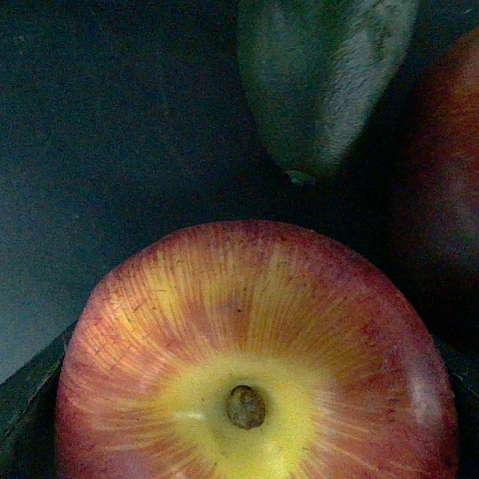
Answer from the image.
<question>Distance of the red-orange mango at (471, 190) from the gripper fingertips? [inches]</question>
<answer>around 2.5 in</answer>
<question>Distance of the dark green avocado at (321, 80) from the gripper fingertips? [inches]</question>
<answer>around 2.6 in</answer>
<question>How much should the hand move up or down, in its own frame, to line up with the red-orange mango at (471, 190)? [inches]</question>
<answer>up 1.4 in</answer>
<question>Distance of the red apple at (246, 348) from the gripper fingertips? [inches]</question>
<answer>around 1.5 in</answer>
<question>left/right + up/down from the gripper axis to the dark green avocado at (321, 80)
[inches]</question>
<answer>right 0.7 in and up 2.2 in</answer>
